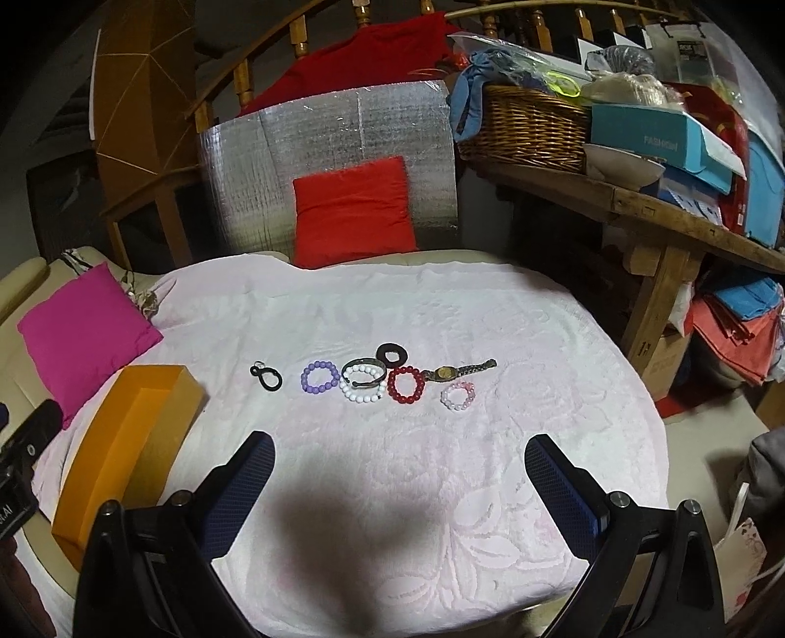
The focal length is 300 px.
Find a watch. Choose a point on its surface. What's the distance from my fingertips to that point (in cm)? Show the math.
Where the fingertips would meet: pixel (399, 429), depth ≈ 12.9 cm
Watch: pixel (445, 373), depth ≈ 41.3 cm
Forward = object depth - fingertip depth = 41.3 - 12.9 = 28.4 cm
Right of the fingertips ≈ 6.6 cm
Down from the fingertips ≈ 0.1 cm
Straight-line distance = sqrt(forward^2 + right^2 + down^2) = sqrt(28.4^2 + 6.6^2 + 0.1^2) = 29.2 cm
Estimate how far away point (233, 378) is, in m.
0.44
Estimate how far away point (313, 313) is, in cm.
58.5
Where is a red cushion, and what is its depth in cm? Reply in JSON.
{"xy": [353, 213], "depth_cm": 92.2}
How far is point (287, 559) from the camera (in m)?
0.23
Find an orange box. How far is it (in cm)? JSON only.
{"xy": [165, 412], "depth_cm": 31.1}
